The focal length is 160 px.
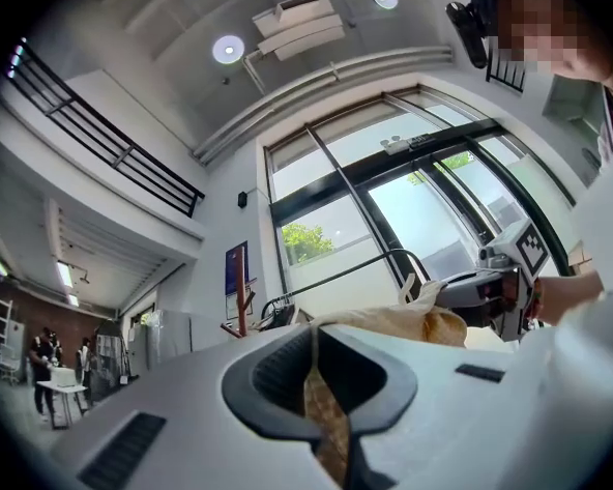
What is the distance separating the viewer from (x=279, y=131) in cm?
256.3

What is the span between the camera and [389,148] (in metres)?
1.43

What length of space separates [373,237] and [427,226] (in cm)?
47.3

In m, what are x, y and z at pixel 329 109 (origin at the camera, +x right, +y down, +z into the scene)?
(0.419, -2.545, 2.361)

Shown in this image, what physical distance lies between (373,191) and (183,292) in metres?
2.52

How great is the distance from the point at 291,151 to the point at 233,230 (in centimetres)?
189.3

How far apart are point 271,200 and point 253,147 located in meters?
1.28

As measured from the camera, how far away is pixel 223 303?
1.27 meters

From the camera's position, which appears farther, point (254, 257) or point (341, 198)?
point (341, 198)

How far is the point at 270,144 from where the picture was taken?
9.083 ft

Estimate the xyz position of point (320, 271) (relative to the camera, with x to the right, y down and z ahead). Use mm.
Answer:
(126, 244, 1391)

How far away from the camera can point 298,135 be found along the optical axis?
8.766 ft

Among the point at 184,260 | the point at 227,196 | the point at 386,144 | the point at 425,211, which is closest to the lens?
the point at 425,211

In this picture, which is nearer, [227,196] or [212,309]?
[212,309]

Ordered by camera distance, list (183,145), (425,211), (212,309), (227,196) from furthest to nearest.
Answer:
(183,145), (227,196), (212,309), (425,211)

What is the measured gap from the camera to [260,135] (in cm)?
252.8

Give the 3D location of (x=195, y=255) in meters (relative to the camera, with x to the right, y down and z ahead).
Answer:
(-1.405, 0.128, 1.738)

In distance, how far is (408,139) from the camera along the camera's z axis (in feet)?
4.50

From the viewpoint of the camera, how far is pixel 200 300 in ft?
4.70

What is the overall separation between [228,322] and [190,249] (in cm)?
113.3

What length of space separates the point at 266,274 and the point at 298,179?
1.43m

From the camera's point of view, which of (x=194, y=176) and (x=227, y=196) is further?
(x=194, y=176)

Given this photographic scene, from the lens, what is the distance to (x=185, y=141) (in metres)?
2.41
